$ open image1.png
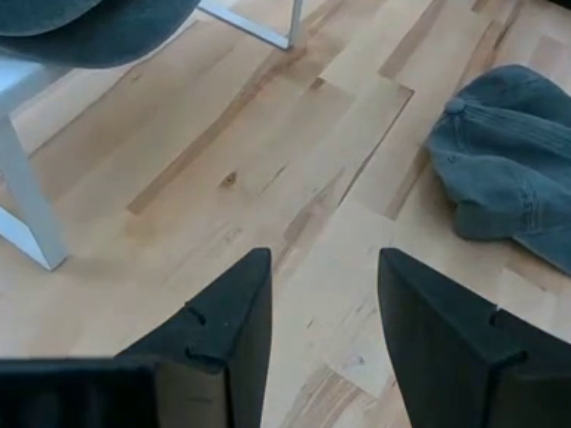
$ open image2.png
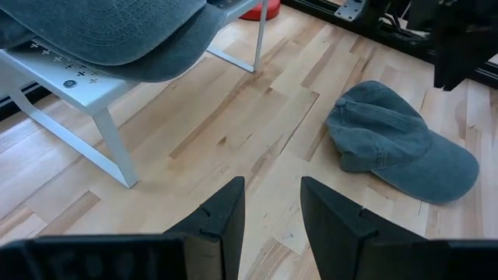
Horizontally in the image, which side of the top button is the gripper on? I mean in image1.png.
left
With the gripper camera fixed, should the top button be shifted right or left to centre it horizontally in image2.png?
left
